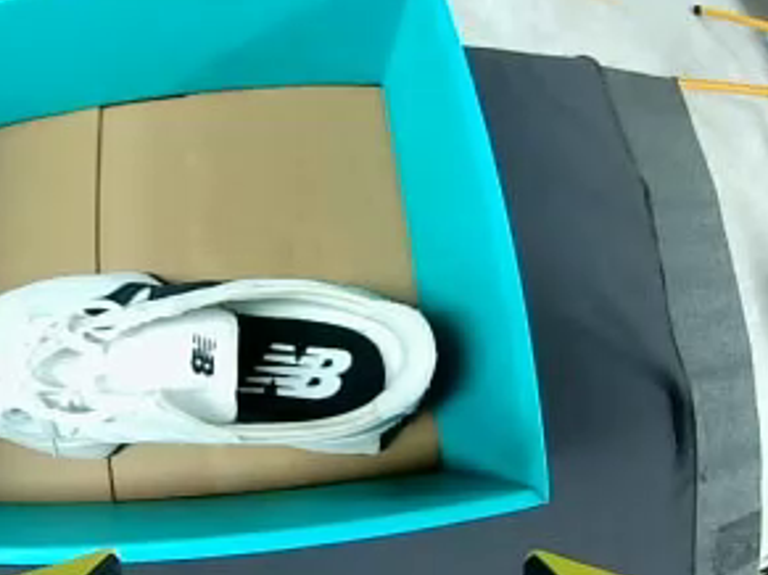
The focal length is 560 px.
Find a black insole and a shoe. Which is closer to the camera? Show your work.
Black insole: pixel (304, 370), depth ~ 30.2 cm
Shoe: pixel (69, 367), depth ~ 25.5 cm
Comparison: 25.5 < 30.2
Answer: shoe
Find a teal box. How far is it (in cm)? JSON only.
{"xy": [318, 14], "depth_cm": 29.4}
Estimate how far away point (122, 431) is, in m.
0.251
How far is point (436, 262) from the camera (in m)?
0.322
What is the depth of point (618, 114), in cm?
40.5
